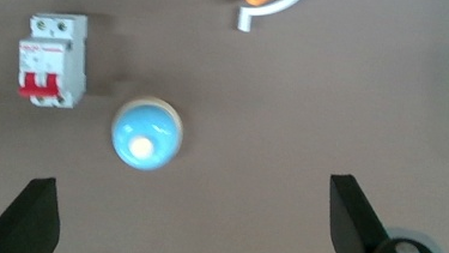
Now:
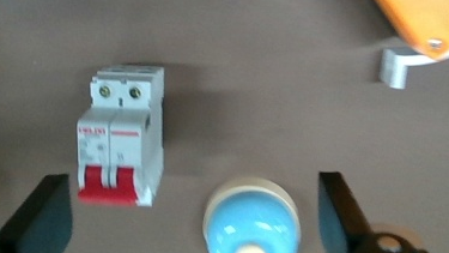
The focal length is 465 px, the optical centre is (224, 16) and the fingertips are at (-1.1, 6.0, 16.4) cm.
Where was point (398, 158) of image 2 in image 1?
[249, 83]
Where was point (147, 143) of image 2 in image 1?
[69, 60]
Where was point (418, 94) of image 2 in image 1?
[260, 36]
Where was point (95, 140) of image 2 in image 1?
[31, 54]
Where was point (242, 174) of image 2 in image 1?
[141, 94]
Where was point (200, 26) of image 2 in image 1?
out of view
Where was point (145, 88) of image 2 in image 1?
[69, 23]
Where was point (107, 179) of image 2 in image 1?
[39, 81]
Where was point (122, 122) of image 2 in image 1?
[50, 42]
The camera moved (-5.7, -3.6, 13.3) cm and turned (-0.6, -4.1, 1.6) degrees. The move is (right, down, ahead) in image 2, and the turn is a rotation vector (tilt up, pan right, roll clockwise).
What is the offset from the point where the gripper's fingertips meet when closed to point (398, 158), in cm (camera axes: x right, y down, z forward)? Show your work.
Same point in image 1: (249, 83)
Lens distortion: small
Without the rotation = (249, 83) rotated by (0.6, 4.1, -1.6) degrees = (284, 77)
Disparity in x = 284 − 398 = -114 px
Pixels from centre = 284 − 224 = 60 px
Depth = (focal length × move right − pixels from centre × move ahead) ÷ disparity = (465 × (-5.7) − 60 × 13.3) ÷ (-114) = (-2650.5 − 798) ÷ (-114) = -3448.5 ÷ (-114) = 30.2 cm
Right of the camera ≈ 11.4 cm
Down from the camera ≈ 9.4 cm
From the fingertips = (right, down, depth) − fingertips = (11.4, 9.4, 30.2) − (-1.1, 6.0, 16.4) = (12.5, 3.4, 13.8) cm
Would closing now pinch that exact spot? no
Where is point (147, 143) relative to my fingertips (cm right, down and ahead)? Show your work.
Same point in image 1: (69, 60)
Lens distortion: small
Without the rotation = (69, 60) rotated by (0.6, 4.1, -1.6) degrees = (106, 58)
Disparity in y = 58 − 143 = -85 px
Pixels from centre = 58 − 16 = 42 px
Depth = (focal length × move down − pixels from centre × move ahead) ÷ disparity = (465 × (-3.6) − 42 × 13.3) ÷ (-85) = (-1674 − 558.6) ÷ (-85) = -2232.6 ÷ (-85) = 26.3 cm
Right of the camera = (x − centre x) × depth ÷ focal length = (147 − 224) × 26.3 ÷ 465 = -4.4 cm
Down from the camera = (y − centre y) × depth ÷ focal length = (143 − 16) × 26.3 ÷ 465 = 7.2 cm
From the fingertips = (right, down, depth) − fingertips = (-4.4, 7.2, 26.3) − (-1.1, 6.0, 16.4) = (-3.3, 1.2, 9.9) cm
Would closing now pinch that exact spot? no
